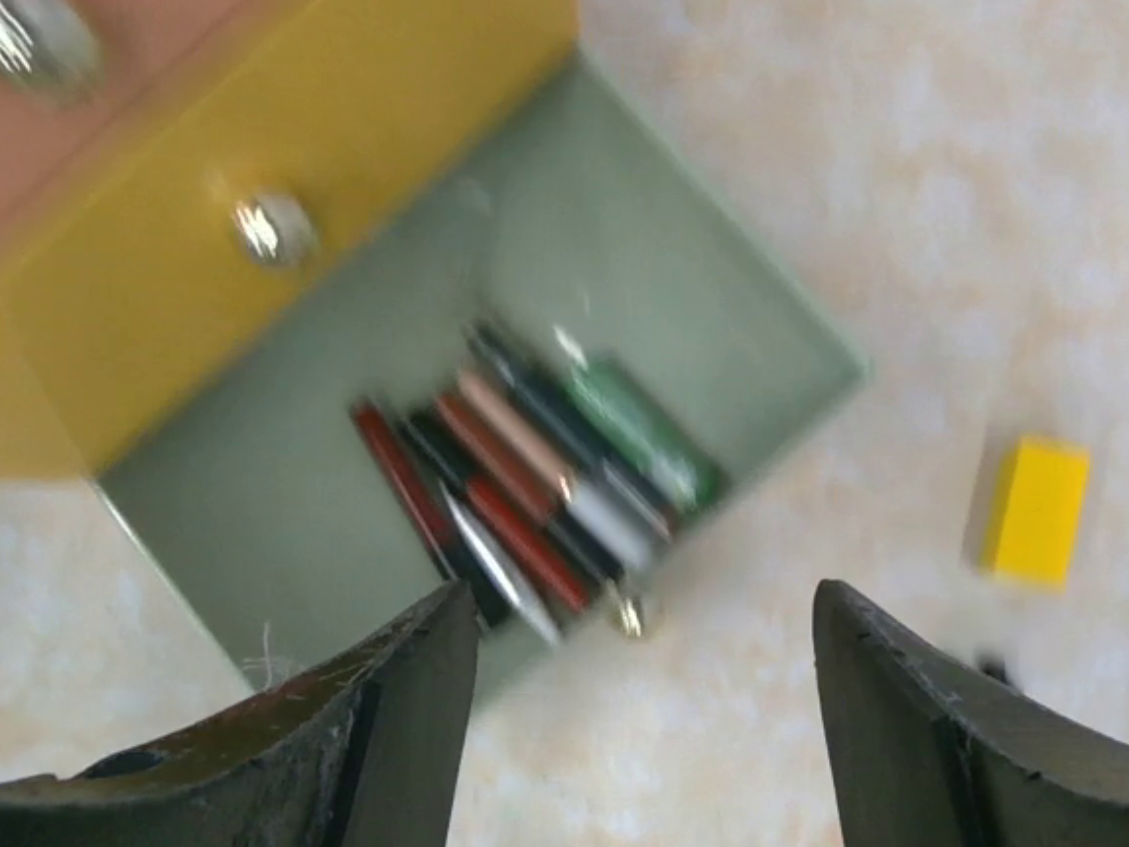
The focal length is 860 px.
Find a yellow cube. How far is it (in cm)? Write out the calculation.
Position in the image: (1047, 467)
Edges: (1022, 578), (1052, 441)
Span in pixels = sqrt((1052 - 1022)^2 + (578 - 441)^2) = 140 px
Real span ≈ 5.0 cm
Depth = focal length * real span / span in pixels = 860 * 5.0 / 140 = 30.7 cm
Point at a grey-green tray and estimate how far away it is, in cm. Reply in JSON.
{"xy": [572, 237], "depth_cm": 32.6}
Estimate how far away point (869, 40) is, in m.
0.36
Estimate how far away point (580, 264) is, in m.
0.33
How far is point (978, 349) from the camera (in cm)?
33.4
